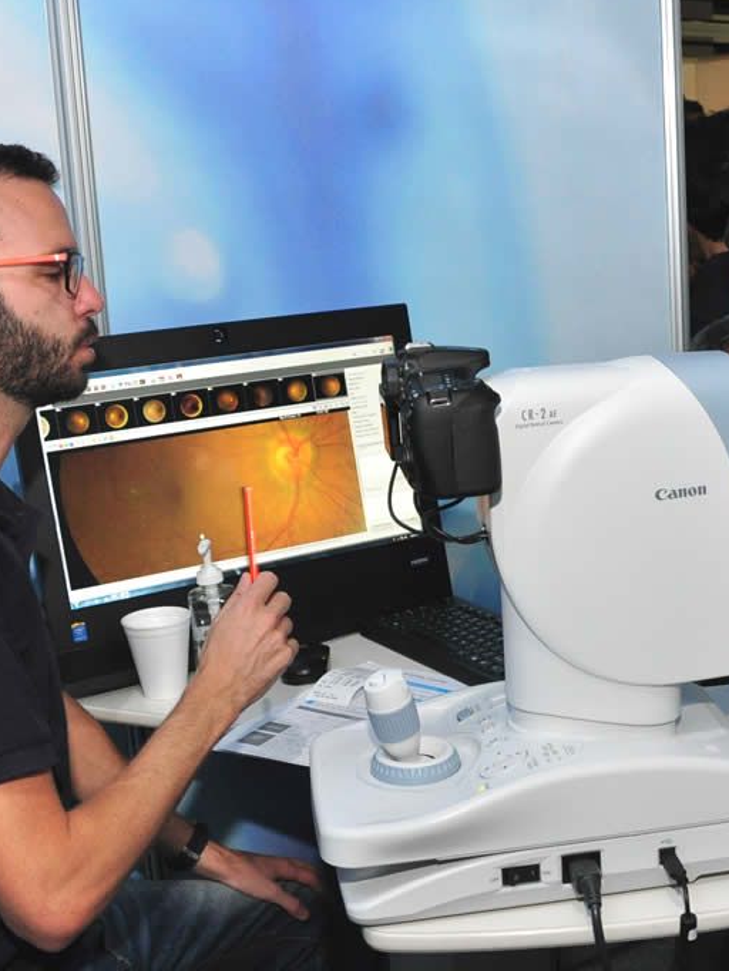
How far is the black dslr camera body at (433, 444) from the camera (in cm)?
109.7
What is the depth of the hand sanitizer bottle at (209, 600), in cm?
182.0
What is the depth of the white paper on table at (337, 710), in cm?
167.3
